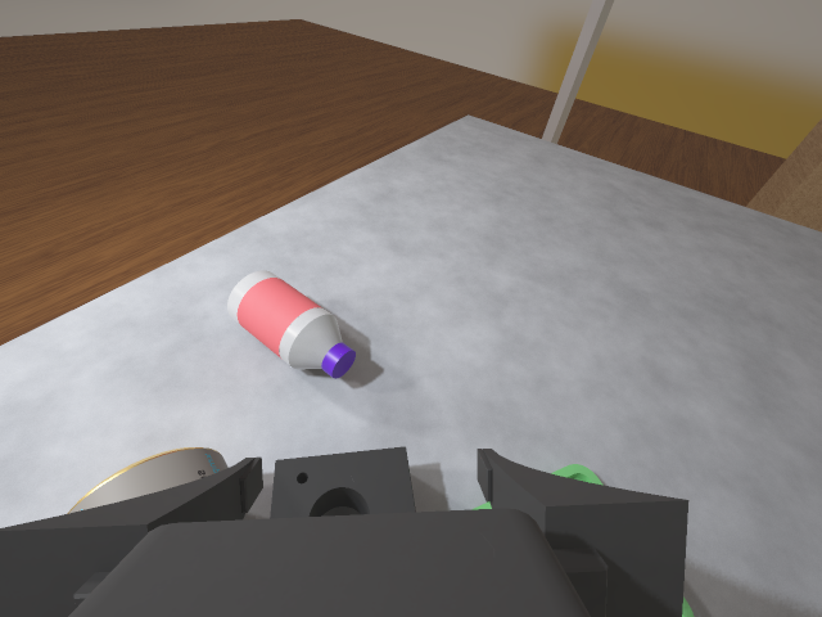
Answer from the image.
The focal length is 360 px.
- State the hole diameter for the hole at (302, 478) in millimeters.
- Roughly 7 millimetres
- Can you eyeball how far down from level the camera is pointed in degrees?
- Roughly 45°
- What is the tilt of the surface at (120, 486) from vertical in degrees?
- Roughly 87°
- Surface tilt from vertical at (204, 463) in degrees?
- Roughly 37°
